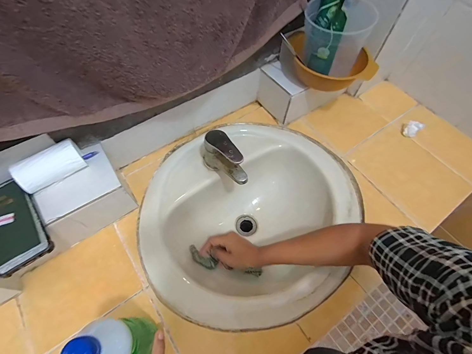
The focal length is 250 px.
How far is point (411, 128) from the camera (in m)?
0.653
